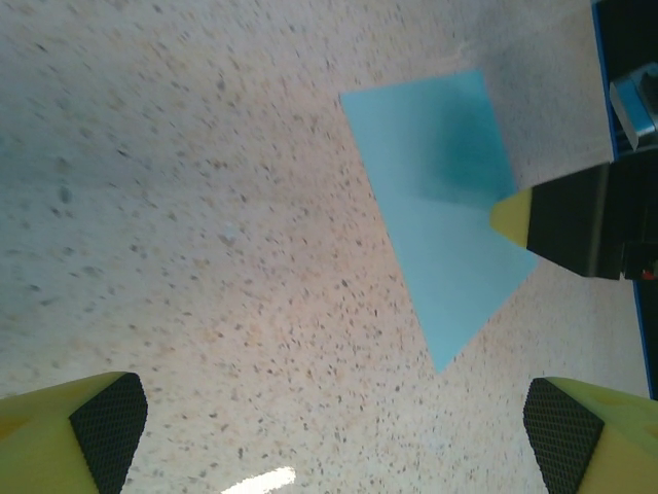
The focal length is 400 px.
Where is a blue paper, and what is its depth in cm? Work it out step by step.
Location: (426, 134)
Edge pixels: (410, 84), (491, 314)
Apparent span = √((491 - 410)² + (314 - 84)²) = 244 px
Physical span ≈ 18.7 cm
Depth = focal length × physical span / apparent span = 400 × 18.7 / 244 = 30.7 cm
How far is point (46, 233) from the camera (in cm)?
13.7
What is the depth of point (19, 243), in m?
0.131
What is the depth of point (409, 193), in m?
0.269
